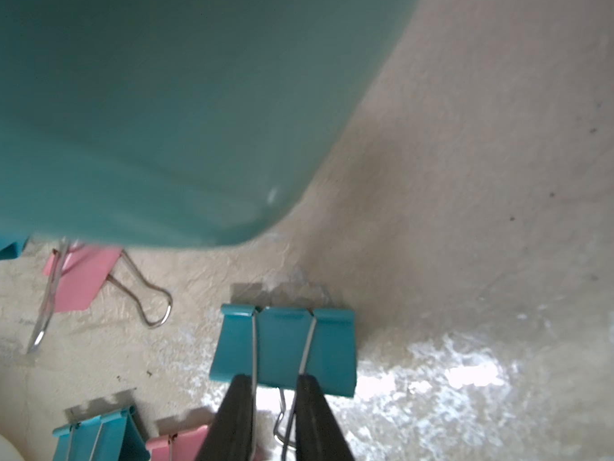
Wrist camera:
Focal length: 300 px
**Question:** Distance, point [560, 265] to the teal clip at [285, 348]? Round it.
**Answer:** Approximately 9 cm

**Question:** Give me the range from the camera to the teal clip at [285, 348]. Round it.
**Answer:** Approximately 11 cm

**Question:** What's the z-distance of point [246, 260] from the camera? Round it.
**Answer:** Approximately 12 cm

**Question:** Can you measure point [469, 194] to point [246, 260]? Round it.
**Answer:** Approximately 8 cm

**Question:** Point [422, 325] and point [220, 449]: distance? Round it.
**Answer:** Approximately 8 cm

**Question:** Is point [153, 370] nearer to the point the photo was taken from than point [560, 265]? (yes/no)
**Answer:** No

